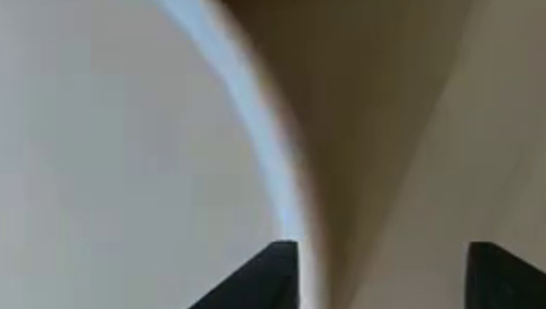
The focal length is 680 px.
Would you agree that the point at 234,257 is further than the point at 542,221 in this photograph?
Yes

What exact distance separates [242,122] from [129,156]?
60 millimetres

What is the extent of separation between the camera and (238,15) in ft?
1.06

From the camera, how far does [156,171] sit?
1.084 feet

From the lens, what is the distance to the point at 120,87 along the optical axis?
33.1 cm

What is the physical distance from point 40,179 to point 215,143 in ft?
0.30

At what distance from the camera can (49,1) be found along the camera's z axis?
335 mm

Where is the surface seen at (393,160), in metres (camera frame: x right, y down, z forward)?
(0.056, 0.003, 0.311)

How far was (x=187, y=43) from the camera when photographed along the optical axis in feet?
1.05

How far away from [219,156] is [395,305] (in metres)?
0.11

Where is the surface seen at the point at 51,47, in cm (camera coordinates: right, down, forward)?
(-10.6, -5.2, 33.8)

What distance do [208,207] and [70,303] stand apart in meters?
0.09

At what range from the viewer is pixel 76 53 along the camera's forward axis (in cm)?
33.5

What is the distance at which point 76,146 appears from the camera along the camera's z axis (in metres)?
0.34

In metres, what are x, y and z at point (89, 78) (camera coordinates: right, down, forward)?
(-0.087, -0.036, 0.335)

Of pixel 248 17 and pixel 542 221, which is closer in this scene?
pixel 542 221

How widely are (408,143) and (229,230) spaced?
0.09 m

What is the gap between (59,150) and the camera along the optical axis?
13.47 inches

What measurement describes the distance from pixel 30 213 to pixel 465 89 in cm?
22.0

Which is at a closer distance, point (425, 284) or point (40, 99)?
point (425, 284)

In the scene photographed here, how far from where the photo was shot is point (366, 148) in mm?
314
